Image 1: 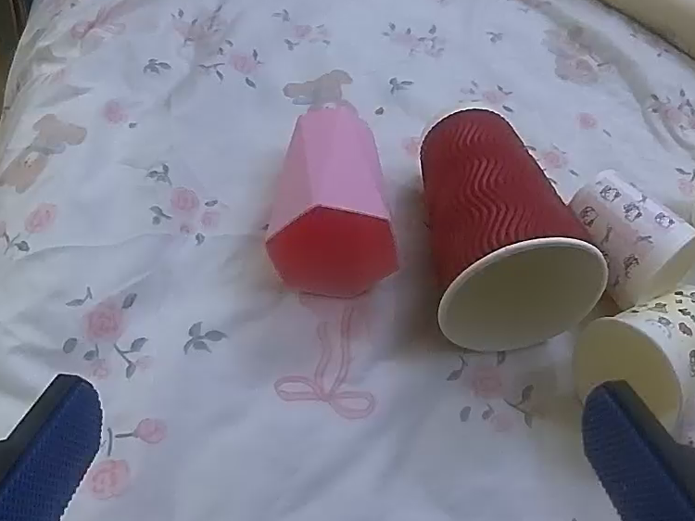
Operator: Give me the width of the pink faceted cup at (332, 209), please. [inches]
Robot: I'd say 2.2 inches.
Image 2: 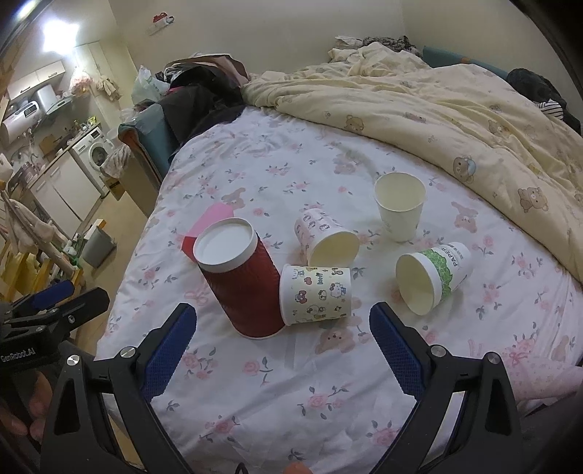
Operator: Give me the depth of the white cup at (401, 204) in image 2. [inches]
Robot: The camera is 10.8 inches from the white cup at (401, 204) in image 2.
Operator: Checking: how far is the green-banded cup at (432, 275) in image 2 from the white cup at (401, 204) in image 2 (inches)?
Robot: Approximately 5.0 inches.
